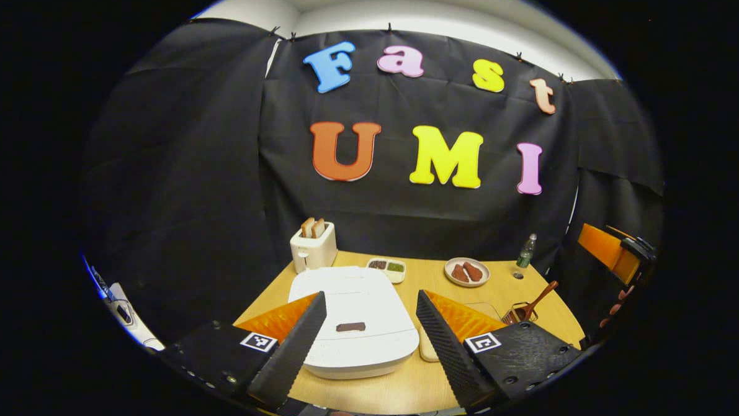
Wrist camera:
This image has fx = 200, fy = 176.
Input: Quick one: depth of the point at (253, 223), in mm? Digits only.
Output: 827
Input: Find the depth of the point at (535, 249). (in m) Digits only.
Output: 0.713
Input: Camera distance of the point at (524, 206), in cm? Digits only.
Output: 72.9
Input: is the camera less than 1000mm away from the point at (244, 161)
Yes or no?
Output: yes
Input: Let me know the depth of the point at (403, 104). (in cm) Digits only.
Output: 76.7
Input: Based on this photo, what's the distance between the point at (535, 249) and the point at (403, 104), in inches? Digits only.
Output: 40.7
